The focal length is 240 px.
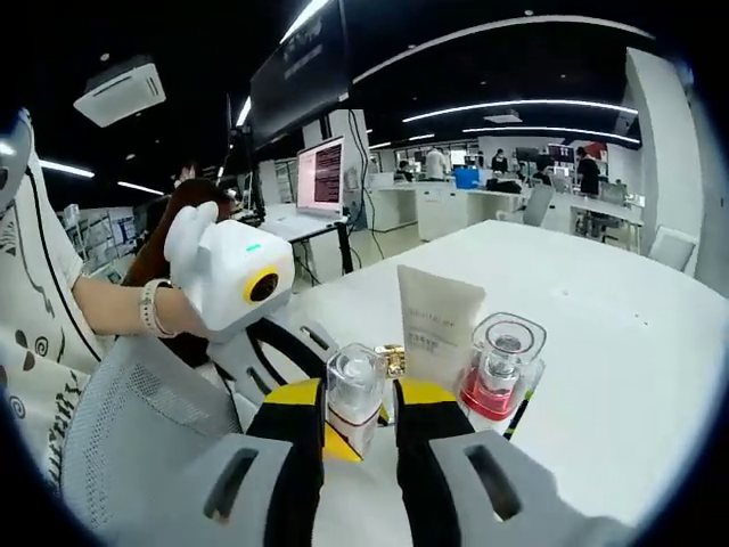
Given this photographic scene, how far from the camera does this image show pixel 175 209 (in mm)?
507

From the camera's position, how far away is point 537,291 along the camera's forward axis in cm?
41.5

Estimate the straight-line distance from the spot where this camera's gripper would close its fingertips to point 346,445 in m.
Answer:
0.063

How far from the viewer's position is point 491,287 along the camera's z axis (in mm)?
466

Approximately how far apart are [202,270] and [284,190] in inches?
222.14

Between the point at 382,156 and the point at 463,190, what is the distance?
10.488 feet

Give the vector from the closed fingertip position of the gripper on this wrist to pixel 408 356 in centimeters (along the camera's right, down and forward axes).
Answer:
(2.2, 0.3, 3.5)

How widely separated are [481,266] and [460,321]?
0.518 m

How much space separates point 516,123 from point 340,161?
224.73 inches

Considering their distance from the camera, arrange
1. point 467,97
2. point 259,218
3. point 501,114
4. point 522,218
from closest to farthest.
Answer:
point 259,218, point 522,218, point 467,97, point 501,114

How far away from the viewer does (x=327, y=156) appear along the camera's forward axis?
657mm

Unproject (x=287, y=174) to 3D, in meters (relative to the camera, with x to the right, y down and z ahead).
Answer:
(-1.697, -2.289, 5.055)

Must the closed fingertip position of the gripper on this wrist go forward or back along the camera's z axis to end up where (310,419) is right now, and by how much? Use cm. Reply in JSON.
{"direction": "back", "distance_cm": 5.8}

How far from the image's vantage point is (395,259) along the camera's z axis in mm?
695

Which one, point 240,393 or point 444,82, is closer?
point 240,393

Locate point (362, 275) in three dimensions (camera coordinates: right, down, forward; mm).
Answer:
(4, 3, 617)

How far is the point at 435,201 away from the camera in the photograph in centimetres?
267.6

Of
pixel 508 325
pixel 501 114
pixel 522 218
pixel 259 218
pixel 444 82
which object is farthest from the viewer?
pixel 501 114

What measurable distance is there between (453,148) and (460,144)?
208 mm

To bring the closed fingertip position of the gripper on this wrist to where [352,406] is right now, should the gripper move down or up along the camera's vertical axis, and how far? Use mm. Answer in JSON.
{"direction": "down", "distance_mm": 18}

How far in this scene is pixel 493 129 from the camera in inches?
163.39

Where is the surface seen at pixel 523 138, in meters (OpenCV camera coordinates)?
(3.580, -2.998, 3.795)

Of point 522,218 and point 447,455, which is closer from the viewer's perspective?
point 447,455

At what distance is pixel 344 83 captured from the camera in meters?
0.398

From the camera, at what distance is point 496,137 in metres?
4.211

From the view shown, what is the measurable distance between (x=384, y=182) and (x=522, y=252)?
316.0 centimetres

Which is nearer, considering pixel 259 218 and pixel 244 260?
pixel 244 260
